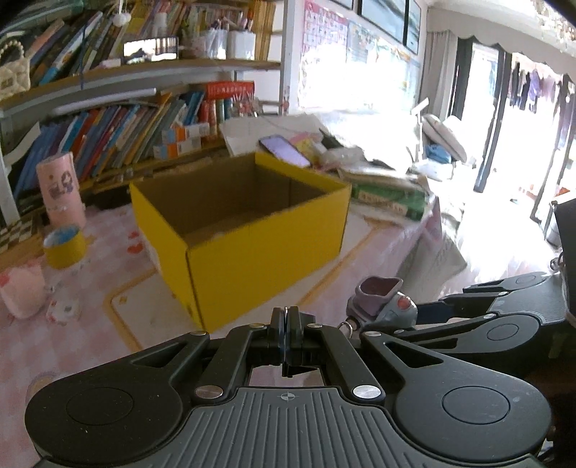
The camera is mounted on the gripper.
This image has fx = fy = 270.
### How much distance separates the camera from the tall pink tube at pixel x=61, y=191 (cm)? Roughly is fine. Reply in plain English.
The tall pink tube at pixel x=61, y=191 lies at roughly 37 centimetres from the camera.

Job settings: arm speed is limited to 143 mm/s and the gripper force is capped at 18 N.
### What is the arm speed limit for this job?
The arm speed is limited to 143 mm/s.

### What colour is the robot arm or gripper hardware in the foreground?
Black

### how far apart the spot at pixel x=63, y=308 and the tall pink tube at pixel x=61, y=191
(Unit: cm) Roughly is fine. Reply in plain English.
A string stretched from the spot at pixel x=63, y=308 to the tall pink tube at pixel x=61, y=191 would measure 25 centimetres.

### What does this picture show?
A black gripper reaches over a cluttered table with an open box on it, in a room with shelves of books and a bright window area behind.

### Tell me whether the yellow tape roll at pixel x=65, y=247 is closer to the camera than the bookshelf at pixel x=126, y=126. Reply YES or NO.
YES.

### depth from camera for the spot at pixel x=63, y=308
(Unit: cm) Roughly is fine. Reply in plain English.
The spot at pixel x=63, y=308 sits 26 centimetres from the camera.

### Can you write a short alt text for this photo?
Black robotic gripper above a cluttered tabletop in a book-filled room.

